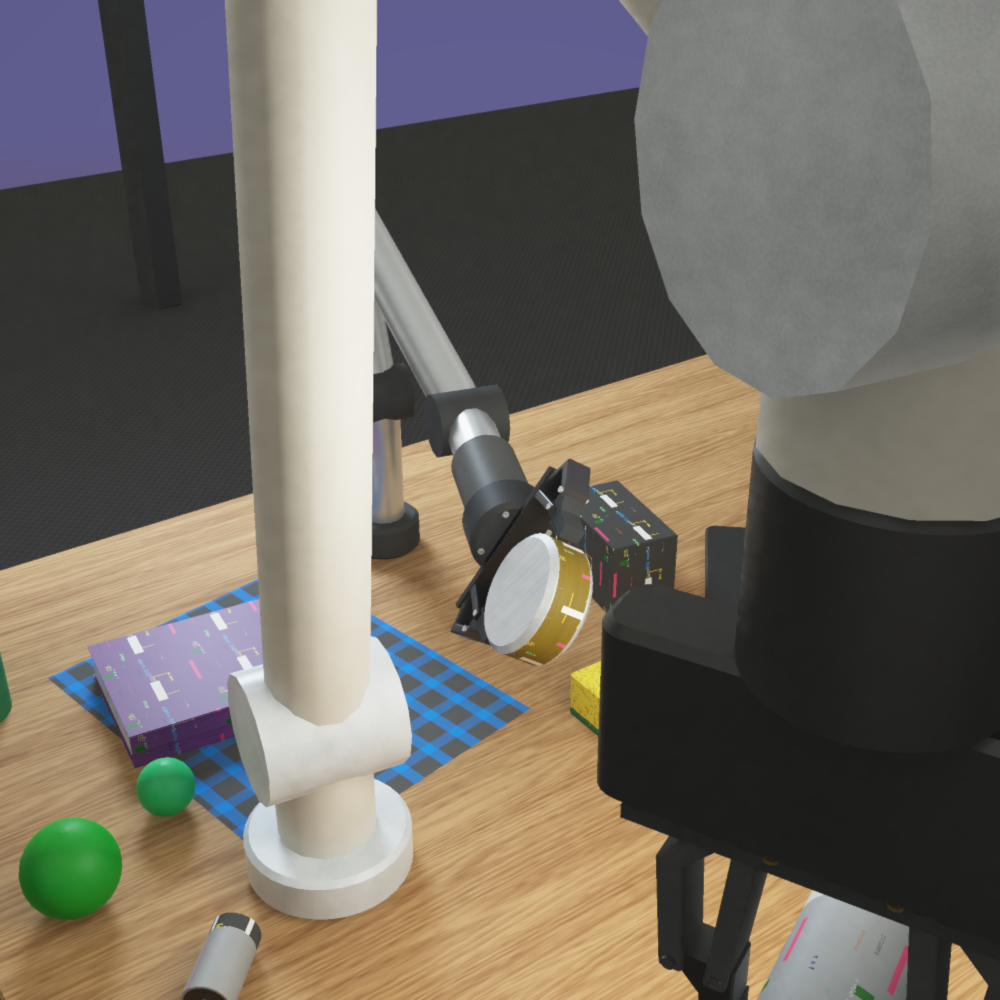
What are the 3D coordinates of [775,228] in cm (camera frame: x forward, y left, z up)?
(24.6, -5.2, 5.1)

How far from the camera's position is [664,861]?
38.0 centimetres

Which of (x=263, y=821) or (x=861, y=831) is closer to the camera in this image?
(x=861, y=831)

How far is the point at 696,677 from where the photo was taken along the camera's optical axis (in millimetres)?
339

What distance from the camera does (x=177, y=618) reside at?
120.9 centimetres

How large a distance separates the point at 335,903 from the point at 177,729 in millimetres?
227

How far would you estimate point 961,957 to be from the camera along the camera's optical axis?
2.817 feet

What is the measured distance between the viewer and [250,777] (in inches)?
34.60

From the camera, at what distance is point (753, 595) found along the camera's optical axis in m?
0.31

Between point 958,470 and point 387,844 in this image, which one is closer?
point 958,470

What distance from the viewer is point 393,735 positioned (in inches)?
33.59

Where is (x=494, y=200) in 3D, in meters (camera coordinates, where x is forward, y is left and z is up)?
(4.998, 0.021, 1.142)

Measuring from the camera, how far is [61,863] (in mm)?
855

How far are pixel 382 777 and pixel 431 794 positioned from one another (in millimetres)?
43

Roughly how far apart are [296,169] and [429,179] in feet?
15.73

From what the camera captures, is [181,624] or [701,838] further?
[181,624]

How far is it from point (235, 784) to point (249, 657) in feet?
0.42
